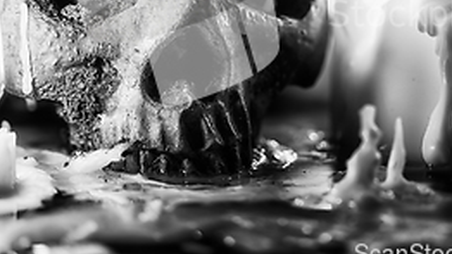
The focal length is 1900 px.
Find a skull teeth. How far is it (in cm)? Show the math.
Position in the image: (199, 142)
Opposite edges: (114, 170), (249, 123)
Apparent size = sqrt((249 - 114)^2 + (170 - 123)^2) = 143 px
Real size ≈ 4.7 cm
Depth = focal length * real size / apparent size = 1900 * 4.7 / 143 = 62.4 cm
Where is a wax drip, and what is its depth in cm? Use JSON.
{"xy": [447, 47], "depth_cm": 63.4}
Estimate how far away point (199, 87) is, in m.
0.62
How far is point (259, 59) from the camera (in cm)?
65.1
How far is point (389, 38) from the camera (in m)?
0.66
